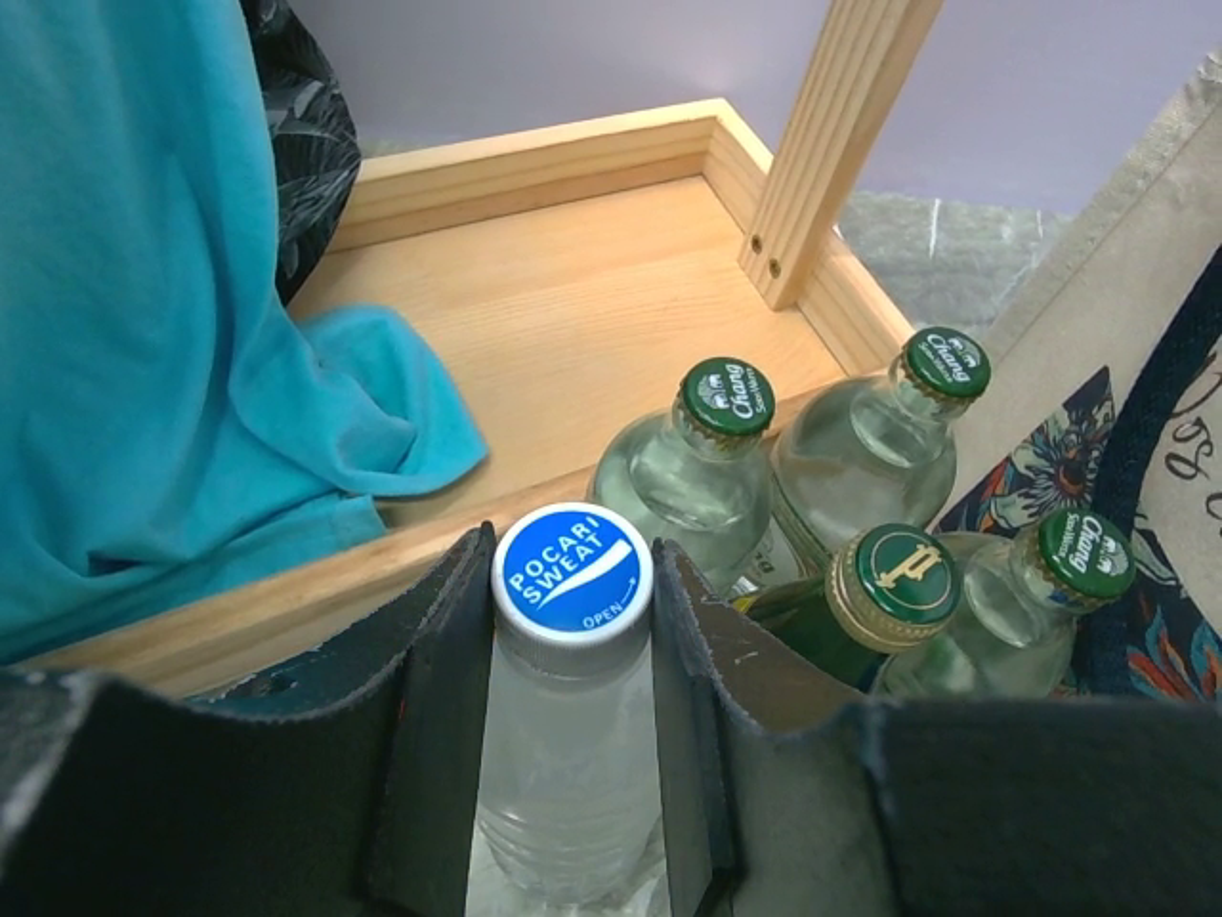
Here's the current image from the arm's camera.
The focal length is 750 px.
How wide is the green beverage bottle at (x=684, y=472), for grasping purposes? Roughly 50 millimeters
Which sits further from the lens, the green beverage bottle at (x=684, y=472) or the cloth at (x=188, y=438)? The cloth
